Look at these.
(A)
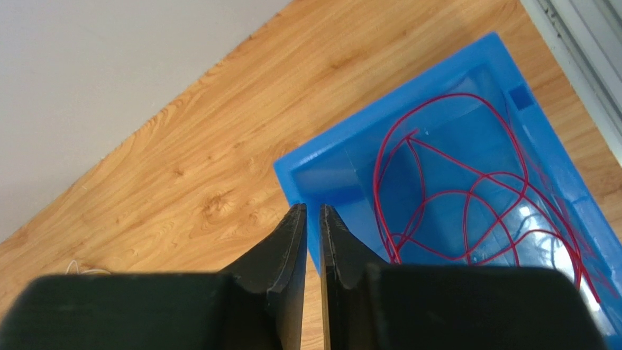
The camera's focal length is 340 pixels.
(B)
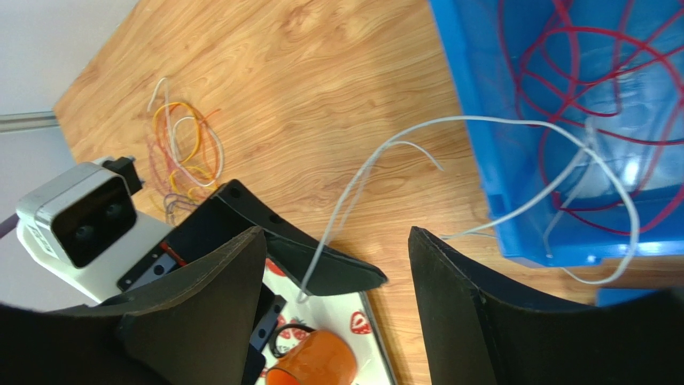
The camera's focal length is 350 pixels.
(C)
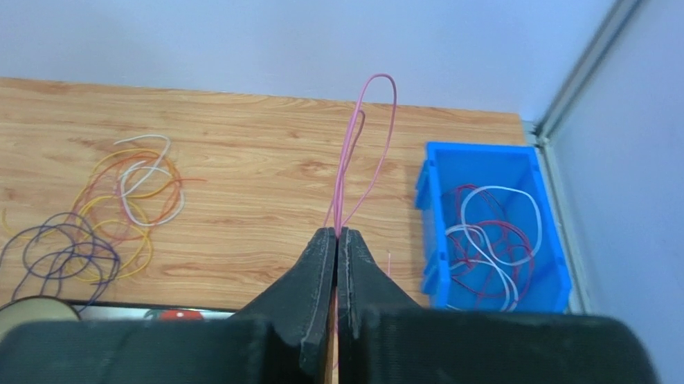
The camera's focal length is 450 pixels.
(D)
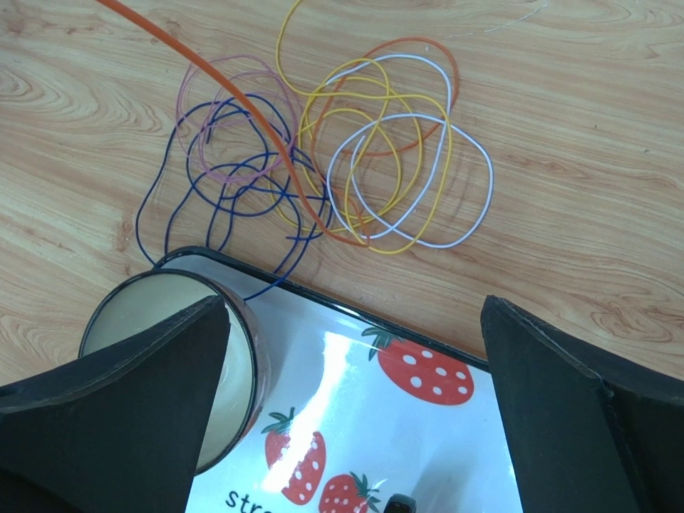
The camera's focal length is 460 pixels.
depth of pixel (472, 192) 12.4 inches.
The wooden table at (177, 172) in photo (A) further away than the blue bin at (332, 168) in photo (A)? Yes.
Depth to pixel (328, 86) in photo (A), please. 13.2 inches.
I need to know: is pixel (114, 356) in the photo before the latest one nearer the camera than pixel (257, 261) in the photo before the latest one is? Yes.
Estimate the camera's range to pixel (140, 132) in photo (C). 29.0 inches.
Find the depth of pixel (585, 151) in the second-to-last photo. 27.8 inches.
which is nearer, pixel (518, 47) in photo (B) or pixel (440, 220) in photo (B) Pixel (518, 47) in photo (B).
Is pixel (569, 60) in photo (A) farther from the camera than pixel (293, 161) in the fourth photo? No.
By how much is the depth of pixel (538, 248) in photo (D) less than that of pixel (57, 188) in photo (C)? 14.6 inches.
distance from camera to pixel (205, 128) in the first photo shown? 16.3 inches.
